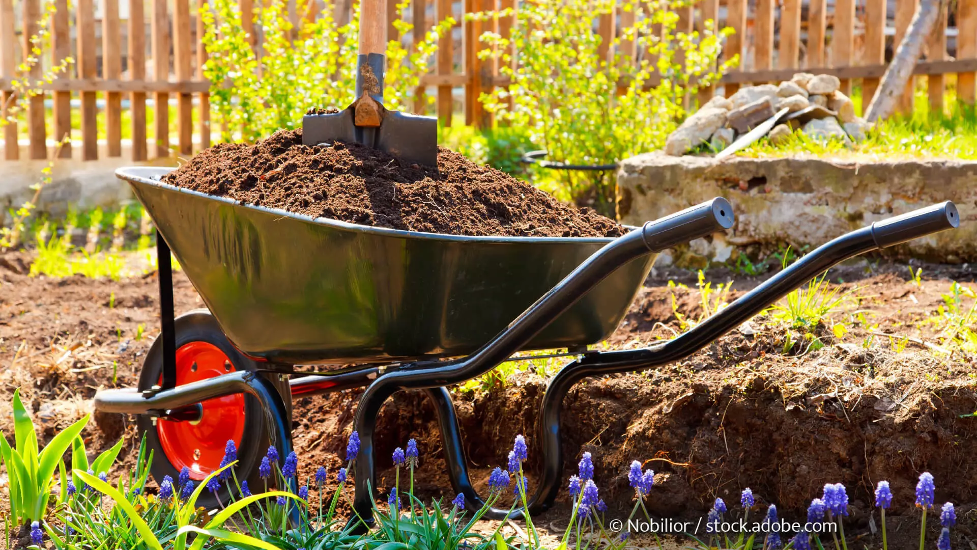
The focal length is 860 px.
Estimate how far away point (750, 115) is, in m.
4.50
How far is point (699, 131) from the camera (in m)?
4.43
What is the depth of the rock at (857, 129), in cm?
441.0
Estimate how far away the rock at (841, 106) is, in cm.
455.5
